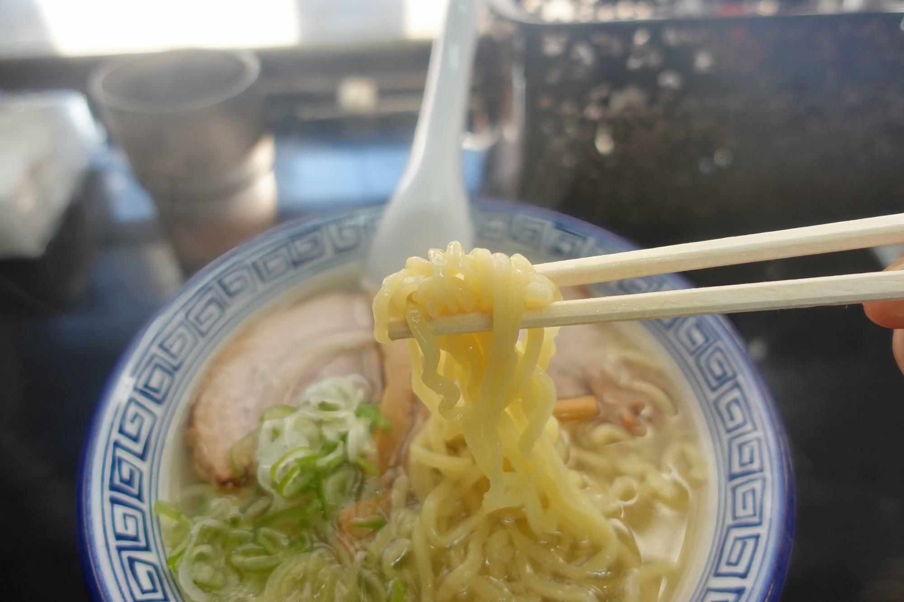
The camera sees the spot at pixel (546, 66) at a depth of 26 centimeters.
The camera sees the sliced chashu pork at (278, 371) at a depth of 23 centimeters.
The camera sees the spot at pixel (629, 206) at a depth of 30 centimeters.
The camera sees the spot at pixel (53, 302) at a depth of 27 centimeters.
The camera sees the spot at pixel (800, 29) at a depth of 25 centimeters.
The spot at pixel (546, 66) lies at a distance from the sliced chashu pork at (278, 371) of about 13 centimeters.
